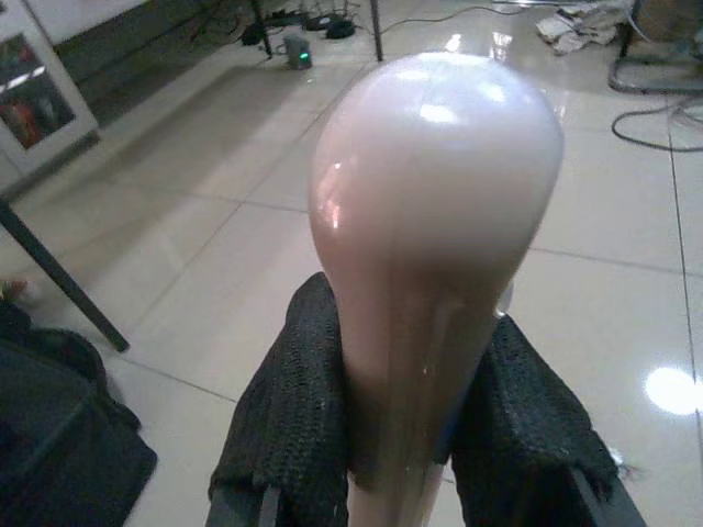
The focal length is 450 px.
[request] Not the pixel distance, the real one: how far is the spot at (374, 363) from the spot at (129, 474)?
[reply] 78 centimetres.
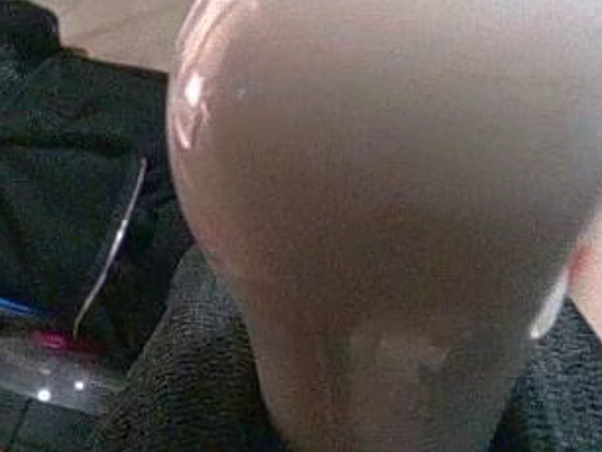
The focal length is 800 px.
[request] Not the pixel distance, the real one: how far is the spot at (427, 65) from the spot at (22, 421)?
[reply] 64 centimetres.
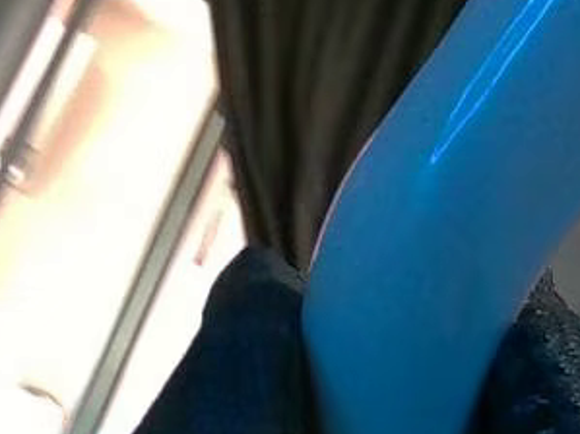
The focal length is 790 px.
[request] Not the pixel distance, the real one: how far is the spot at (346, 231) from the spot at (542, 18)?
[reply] 3 centimetres.
